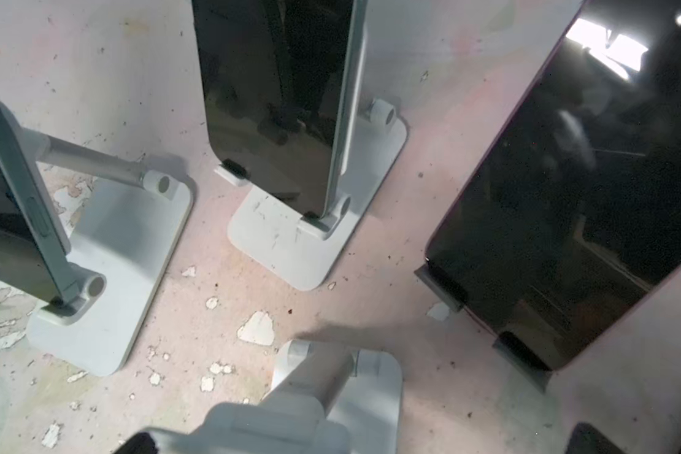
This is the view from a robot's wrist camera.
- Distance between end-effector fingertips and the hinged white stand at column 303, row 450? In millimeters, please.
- about 28 millimeters
